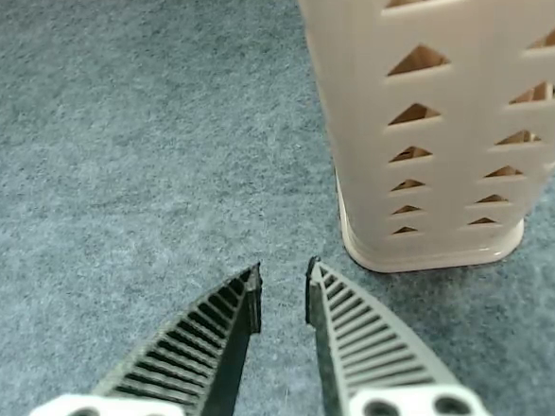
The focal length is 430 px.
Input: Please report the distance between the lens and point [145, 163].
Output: ~243 millimeters
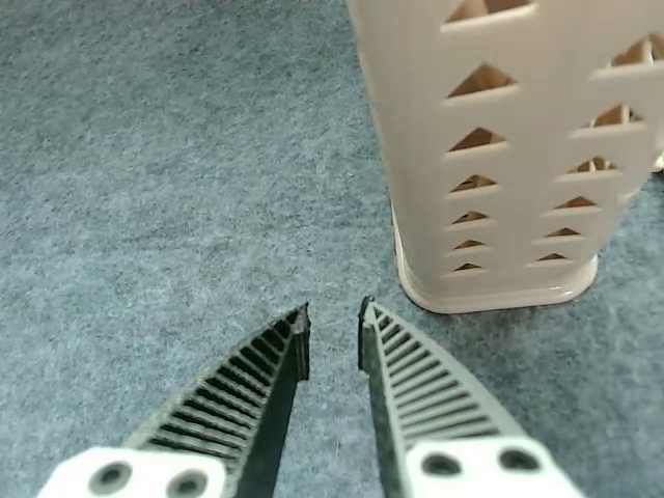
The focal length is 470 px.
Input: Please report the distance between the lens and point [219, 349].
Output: ~195 millimeters
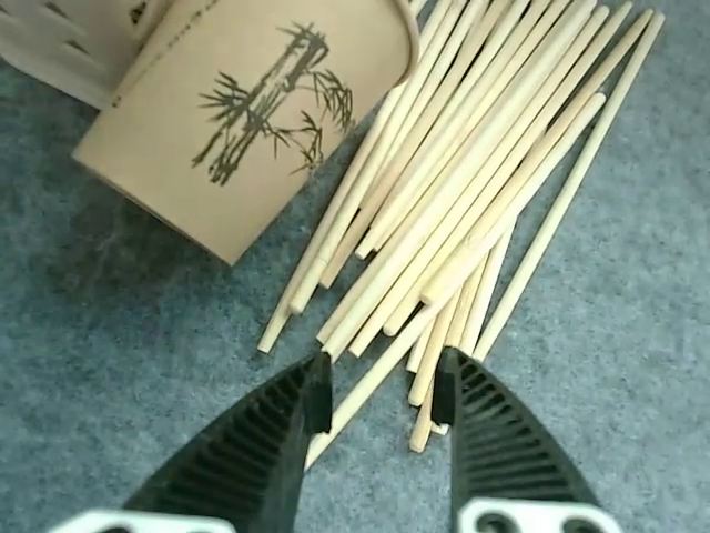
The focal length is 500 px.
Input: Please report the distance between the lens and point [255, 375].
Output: ~171 millimeters
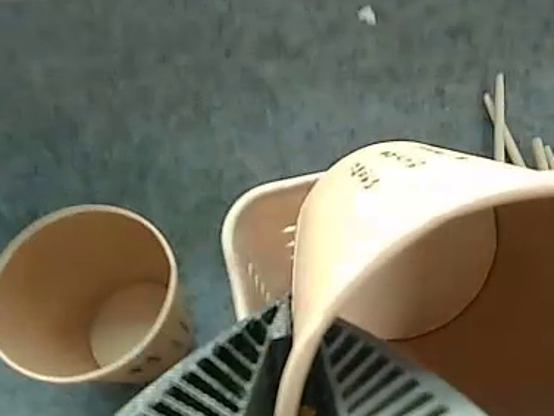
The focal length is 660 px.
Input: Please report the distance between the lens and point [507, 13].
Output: ~401 millimeters
